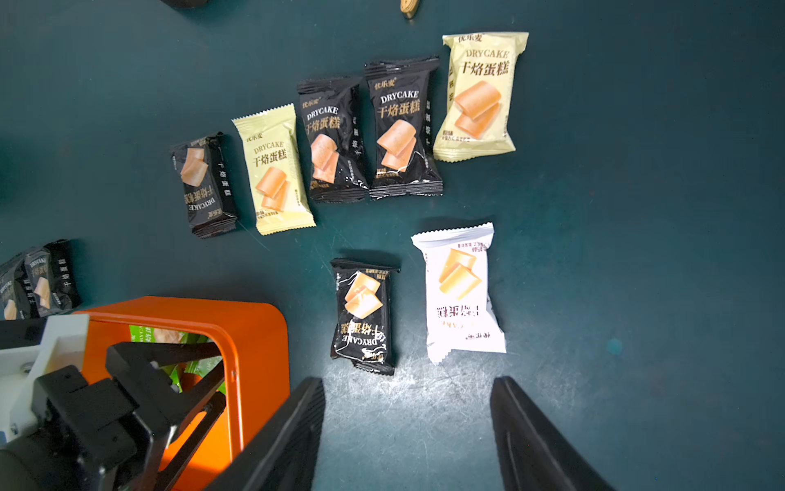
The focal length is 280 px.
the white cookie packet at (462, 319) lateral position vs fingertips = right: 4.6 cm
the black packet at (399, 80) lateral position vs fingertips = right: 0.2 cm
the yellow packet at (265, 130) lateral position vs fingertips = left: 10.7 cm
